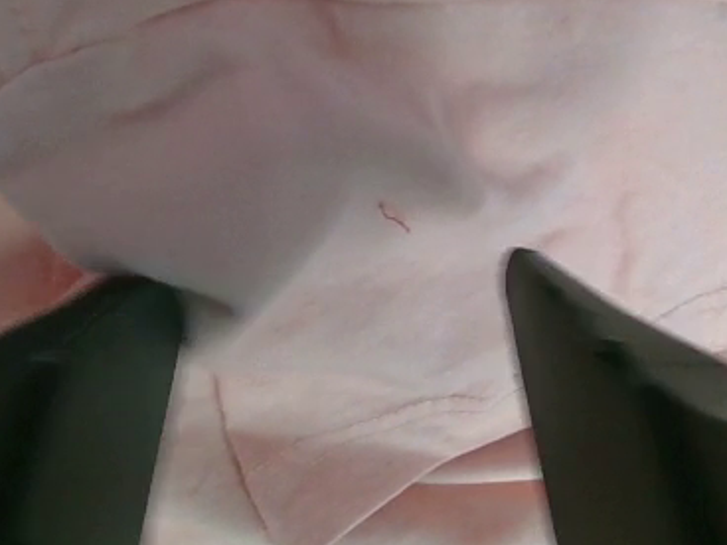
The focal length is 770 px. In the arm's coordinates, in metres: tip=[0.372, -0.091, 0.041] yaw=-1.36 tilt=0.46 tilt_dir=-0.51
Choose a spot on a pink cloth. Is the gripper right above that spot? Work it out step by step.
Pink cloth: pixel (279, 60)
Spot straight below the gripper: (341, 250)
Gap right in the picture ≈ -0.010 m
Gap up in the picture ≈ 0.042 m
Picture right, in the arm's axes = (cos(yaw), sin(yaw)) = (cos(-1.36), sin(-1.36)) = (0.209, -0.978)
Picture up, in the arm's axes = (-sin(yaw), cos(yaw)) = (0.978, 0.209)
Move = gap right * picture right + gap up * picture up = -0.010 * (0.209, -0.978) + 0.042 * (0.978, 0.209) = (0.039, 0.019) m
Target = tip + move = (0.372, -0.091) + (0.039, 0.019) = (0.411, -0.072) m
Length of the move = sqrt(0.039^2 + 0.019^2) = 0.043 m
Lined up (within 0.02 m)? 0.043 >= 0.02, so no
